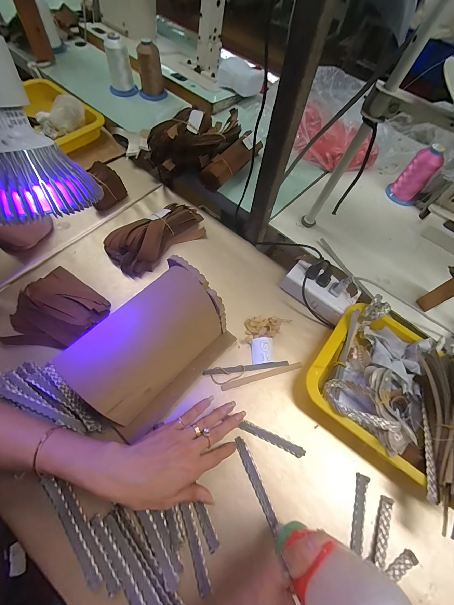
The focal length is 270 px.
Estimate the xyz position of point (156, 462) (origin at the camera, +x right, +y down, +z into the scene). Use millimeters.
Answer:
(-76, 173, 291)

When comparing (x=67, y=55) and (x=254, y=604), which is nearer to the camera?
(x=254, y=604)

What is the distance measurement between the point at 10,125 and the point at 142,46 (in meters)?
0.587

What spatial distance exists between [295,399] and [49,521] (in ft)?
1.115

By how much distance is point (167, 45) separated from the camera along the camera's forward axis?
27.70 inches

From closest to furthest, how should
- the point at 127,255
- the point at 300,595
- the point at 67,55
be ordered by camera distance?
the point at 300,595
the point at 127,255
the point at 67,55

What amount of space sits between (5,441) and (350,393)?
43.7cm

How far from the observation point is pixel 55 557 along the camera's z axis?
0.978 feet

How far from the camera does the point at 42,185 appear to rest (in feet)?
0.605

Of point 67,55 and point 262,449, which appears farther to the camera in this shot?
point 67,55

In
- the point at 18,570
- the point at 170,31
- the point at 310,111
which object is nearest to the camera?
the point at 18,570

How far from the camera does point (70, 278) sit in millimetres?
459

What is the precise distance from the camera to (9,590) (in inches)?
11.39

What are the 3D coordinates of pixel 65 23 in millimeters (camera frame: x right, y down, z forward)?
(-409, -704, 679)

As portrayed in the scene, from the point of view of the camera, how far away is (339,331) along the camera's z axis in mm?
417

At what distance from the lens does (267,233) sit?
528mm

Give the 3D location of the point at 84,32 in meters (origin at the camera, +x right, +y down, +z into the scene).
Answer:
(-0.373, -0.706, 0.703)

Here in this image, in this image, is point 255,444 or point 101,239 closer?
point 255,444

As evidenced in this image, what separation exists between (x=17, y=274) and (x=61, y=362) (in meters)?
0.247

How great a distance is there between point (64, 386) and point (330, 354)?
0.384 m

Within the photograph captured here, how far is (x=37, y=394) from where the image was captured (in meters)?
0.367

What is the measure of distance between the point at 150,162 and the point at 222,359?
430mm

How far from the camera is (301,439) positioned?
1.233 feet
